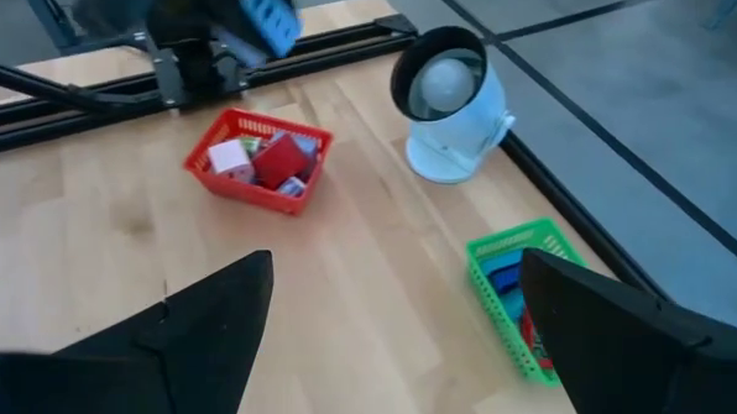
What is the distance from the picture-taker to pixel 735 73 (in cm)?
223.2

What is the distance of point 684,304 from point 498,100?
4.709ft

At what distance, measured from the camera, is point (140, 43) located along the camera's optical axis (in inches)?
25.71

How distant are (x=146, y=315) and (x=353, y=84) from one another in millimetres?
626

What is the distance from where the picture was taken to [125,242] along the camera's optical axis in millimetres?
465

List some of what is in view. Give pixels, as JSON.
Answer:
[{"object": "green basket", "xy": [518, 295]}]

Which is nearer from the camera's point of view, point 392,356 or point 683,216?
point 392,356

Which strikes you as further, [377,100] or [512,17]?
[512,17]

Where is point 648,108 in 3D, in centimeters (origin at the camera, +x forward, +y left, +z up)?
(201.9, -141.9, 50.1)

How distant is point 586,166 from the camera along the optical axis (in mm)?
1761

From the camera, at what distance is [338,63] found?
0.675 metres

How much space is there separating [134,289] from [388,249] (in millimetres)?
288

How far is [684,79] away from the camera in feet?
7.134

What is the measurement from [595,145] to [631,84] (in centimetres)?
58.2

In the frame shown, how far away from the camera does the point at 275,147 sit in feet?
1.582

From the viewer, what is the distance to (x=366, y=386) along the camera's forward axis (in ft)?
1.302

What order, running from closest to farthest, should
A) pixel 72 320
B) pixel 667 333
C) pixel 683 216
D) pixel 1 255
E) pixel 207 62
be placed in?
pixel 667 333 → pixel 72 320 → pixel 1 255 → pixel 207 62 → pixel 683 216

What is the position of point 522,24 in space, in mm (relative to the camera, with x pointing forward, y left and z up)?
(2391, -929, 1104)
